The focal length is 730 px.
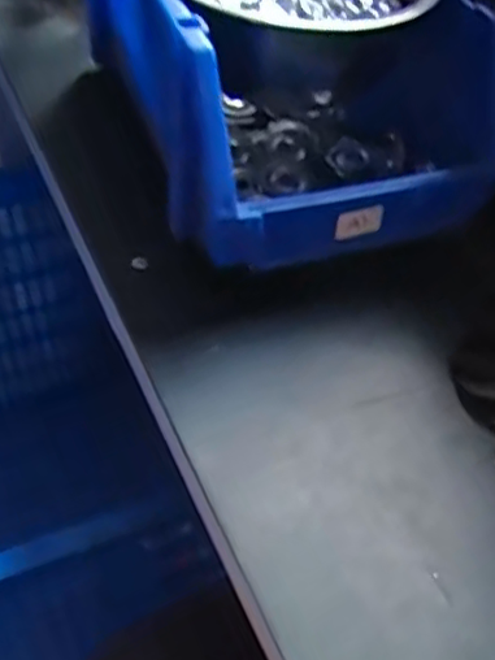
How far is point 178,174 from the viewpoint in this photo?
430 mm

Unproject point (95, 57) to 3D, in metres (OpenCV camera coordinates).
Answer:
(-0.130, -0.233, 0.631)

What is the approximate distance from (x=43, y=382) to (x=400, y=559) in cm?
83.3

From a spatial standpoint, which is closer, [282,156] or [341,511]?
[341,511]

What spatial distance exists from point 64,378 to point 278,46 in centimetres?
77.8

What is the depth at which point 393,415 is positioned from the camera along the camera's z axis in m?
0.399

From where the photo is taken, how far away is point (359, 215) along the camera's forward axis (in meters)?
0.420

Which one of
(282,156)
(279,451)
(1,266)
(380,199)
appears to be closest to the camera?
(279,451)

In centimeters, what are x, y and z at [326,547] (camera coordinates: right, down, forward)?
(3.7, 10.2, 34.4)

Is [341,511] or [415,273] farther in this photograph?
[415,273]

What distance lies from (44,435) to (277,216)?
32.28 inches

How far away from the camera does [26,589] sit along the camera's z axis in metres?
0.543

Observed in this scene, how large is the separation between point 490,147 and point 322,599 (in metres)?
0.276

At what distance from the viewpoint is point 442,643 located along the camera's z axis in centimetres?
31.6

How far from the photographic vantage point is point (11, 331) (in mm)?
1020

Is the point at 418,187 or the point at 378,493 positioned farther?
the point at 418,187

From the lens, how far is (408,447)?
0.387 meters

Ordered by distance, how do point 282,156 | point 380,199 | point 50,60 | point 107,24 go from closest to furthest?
1. point 380,199
2. point 282,156
3. point 107,24
4. point 50,60

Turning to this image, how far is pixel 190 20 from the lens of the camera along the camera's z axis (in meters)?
0.367

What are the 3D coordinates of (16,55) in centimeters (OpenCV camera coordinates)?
(-20.6, -24.6, 66.3)

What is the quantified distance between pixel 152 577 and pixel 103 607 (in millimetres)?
45

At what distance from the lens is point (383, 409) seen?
40.1 centimetres
